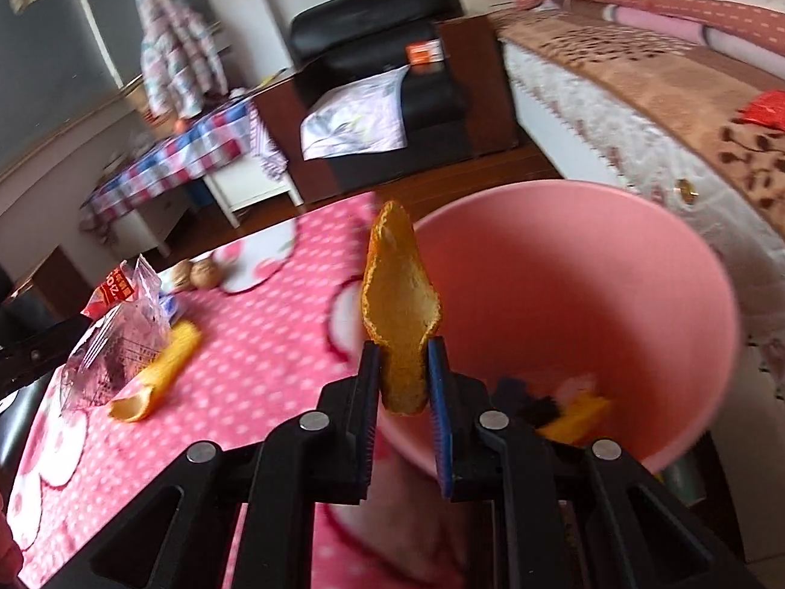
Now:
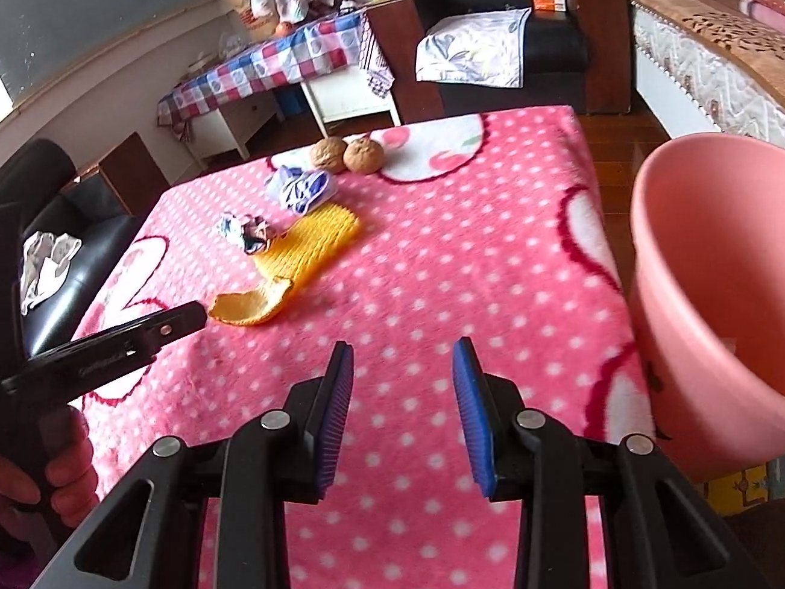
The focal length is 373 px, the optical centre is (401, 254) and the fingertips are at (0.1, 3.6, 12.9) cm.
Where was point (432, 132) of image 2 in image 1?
[257, 243]
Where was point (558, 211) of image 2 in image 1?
[328, 307]
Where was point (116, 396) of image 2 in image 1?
[60, 483]
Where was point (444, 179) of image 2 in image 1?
[262, 287]
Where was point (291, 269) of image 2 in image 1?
[155, 378]
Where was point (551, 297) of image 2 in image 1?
[311, 383]
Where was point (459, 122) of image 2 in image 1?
[277, 230]
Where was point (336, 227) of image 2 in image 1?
[184, 340]
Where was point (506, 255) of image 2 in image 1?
[289, 351]
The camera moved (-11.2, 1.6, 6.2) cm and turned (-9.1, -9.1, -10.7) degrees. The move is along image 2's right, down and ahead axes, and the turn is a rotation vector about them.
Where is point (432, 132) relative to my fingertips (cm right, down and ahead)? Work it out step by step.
In image 1: (257, 243)
Lens distortion: too large to triangulate
Estimated depth ≈ 33.8 cm
Right of the camera ≈ 2.9 cm
Down from the camera ≈ -11.6 cm
From the fingertips = (right, down, depth) - fingertips = (2.9, -11.6, 33.8) - (0.1, 3.6, 12.9) = (2.8, -15.2, 20.9) cm
Between the fingers? no
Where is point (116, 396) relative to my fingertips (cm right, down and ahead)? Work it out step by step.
In image 1: (60, 483)
Lens distortion: too large to triangulate
Estimated depth ≈ 22.2 cm
Right of the camera ≈ -23.5 cm
Down from the camera ≈ 11.7 cm
From the fingertips = (right, down, depth) - fingertips = (-23.5, 11.7, 22.2) - (0.1, 3.6, 12.9) = (-23.6, 8.1, 9.3) cm
Between the fingers? no
